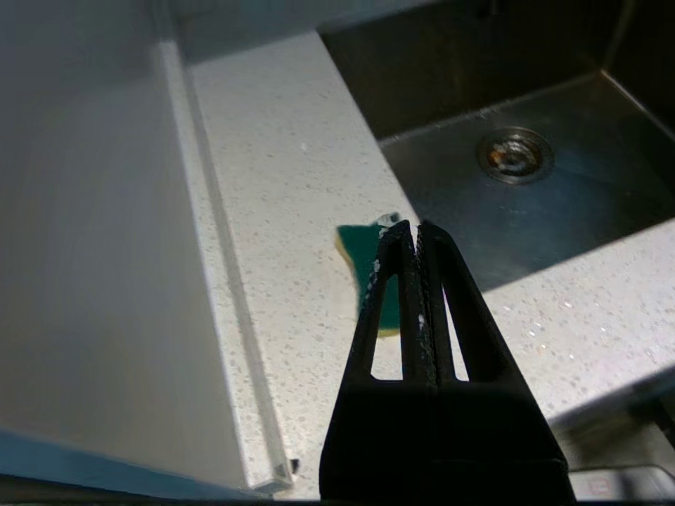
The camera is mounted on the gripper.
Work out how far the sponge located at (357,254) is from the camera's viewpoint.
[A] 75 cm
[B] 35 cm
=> B
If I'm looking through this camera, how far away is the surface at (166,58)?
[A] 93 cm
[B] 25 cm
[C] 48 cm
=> C
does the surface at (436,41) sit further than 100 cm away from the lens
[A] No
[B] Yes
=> A
